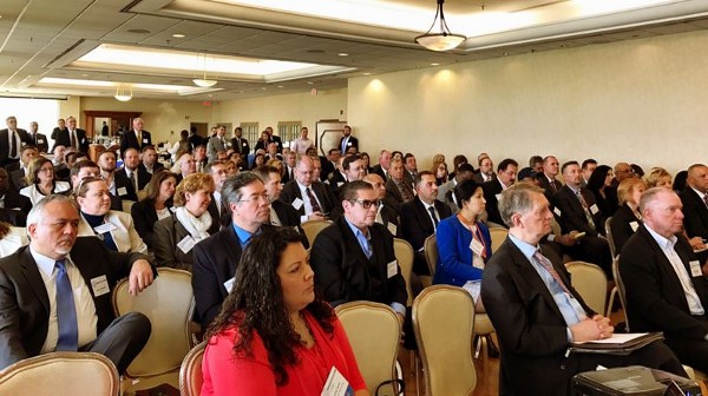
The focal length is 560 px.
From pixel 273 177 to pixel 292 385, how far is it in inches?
126

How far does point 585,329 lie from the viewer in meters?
2.44

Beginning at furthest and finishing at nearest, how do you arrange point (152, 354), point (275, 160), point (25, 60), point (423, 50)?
point (25, 60)
point (423, 50)
point (275, 160)
point (152, 354)

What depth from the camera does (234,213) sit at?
10.0 ft

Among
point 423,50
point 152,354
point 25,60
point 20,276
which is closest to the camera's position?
point 20,276

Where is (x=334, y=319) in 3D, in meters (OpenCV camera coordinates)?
(-0.07, 0.42, 1.92)

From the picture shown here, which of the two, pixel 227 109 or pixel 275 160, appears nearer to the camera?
pixel 275 160

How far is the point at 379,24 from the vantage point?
9148 mm

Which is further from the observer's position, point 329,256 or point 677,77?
point 677,77

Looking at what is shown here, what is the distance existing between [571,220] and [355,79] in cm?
936

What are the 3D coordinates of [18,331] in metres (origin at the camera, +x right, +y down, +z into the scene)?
(-1.39, 0.55, 2.33)

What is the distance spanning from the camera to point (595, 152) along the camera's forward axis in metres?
9.55

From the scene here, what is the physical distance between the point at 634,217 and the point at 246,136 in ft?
63.3

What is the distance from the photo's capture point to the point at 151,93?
69.3 ft

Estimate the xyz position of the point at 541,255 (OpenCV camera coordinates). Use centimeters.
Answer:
(92, 28, 277)

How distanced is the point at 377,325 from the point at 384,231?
4.01 ft

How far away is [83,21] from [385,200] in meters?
5.24

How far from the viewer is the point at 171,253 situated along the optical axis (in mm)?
3893

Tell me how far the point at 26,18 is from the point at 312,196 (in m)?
5.06

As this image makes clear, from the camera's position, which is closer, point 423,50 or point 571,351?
point 571,351

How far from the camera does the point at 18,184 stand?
22.8 ft

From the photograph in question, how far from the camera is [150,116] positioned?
911 inches

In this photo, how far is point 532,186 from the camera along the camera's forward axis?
2.90 metres
